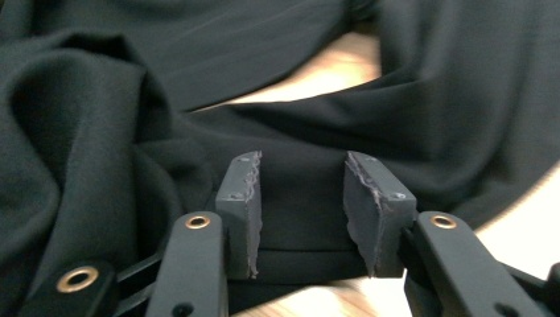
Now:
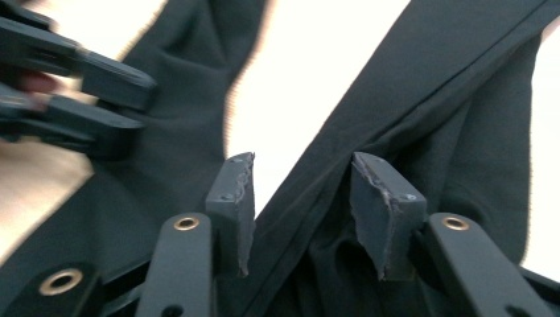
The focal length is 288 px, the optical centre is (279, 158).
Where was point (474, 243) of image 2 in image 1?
on the gripper
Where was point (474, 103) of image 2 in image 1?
hidden
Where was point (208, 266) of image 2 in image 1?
on the gripper
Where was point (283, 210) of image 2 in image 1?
moved
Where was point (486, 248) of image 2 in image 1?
on the gripper
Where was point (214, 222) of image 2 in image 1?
on the gripper
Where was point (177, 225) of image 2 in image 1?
on the gripper
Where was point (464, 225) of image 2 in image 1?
on the gripper
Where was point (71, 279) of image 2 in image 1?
on the gripper
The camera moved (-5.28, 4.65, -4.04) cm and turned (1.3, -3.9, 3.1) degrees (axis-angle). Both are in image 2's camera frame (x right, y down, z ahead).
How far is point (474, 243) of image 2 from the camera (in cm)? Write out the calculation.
In image 1: it moves with the camera, so can't triangulate
Depth: about 6.0 cm
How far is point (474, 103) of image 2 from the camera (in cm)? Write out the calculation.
In image 1: hidden, so can't triangulate
Depth: about 16.0 cm
